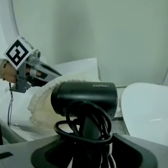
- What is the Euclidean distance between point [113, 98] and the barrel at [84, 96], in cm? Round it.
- ~5cm
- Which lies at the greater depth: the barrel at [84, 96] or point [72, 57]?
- point [72, 57]
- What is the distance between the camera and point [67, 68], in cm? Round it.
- ~60cm
